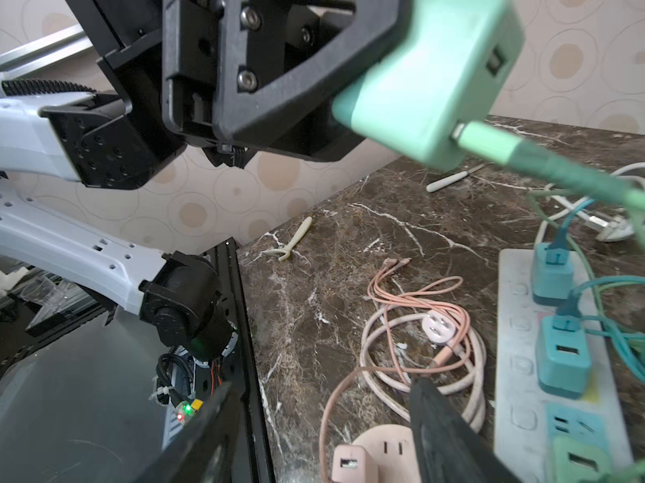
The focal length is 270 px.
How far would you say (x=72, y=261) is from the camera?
29.0cm

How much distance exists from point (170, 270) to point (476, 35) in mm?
363

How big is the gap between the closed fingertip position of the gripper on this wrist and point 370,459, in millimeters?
155

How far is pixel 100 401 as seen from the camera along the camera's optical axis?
0.429m

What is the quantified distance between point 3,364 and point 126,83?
2.688ft

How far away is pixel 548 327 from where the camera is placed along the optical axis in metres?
0.211

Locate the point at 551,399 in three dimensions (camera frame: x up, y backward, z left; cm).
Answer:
(-11.8, -21.6, -18.3)

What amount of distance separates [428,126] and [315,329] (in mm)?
347

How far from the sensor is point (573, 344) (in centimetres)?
19.7

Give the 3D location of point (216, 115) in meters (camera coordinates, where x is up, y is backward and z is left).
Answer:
(0.051, -0.117, 0.046)

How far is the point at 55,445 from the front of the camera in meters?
0.397

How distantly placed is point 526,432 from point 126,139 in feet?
1.162

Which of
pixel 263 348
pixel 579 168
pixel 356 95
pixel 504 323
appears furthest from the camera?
pixel 263 348

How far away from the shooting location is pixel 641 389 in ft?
0.731

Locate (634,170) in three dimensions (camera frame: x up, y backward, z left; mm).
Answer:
(97, -390, -455)

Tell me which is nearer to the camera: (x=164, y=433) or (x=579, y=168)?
(x=579, y=168)

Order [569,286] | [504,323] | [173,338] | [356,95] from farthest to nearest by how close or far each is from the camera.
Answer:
[173,338], [504,323], [569,286], [356,95]

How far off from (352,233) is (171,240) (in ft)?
1.396

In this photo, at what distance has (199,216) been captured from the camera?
2.083ft

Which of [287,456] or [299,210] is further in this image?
[299,210]

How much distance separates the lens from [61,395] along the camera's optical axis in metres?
0.470

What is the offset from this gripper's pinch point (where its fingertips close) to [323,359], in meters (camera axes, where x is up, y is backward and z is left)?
(-0.092, -0.253, -0.002)

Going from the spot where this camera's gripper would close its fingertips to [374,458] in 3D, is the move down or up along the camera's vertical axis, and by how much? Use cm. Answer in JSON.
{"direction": "down", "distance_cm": 12.3}

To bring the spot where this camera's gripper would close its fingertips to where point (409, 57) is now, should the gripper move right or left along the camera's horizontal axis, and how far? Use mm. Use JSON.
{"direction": "right", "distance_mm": 25}

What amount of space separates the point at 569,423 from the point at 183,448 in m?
0.271

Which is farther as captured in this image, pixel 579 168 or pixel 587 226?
pixel 587 226

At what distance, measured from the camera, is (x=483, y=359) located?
270 mm
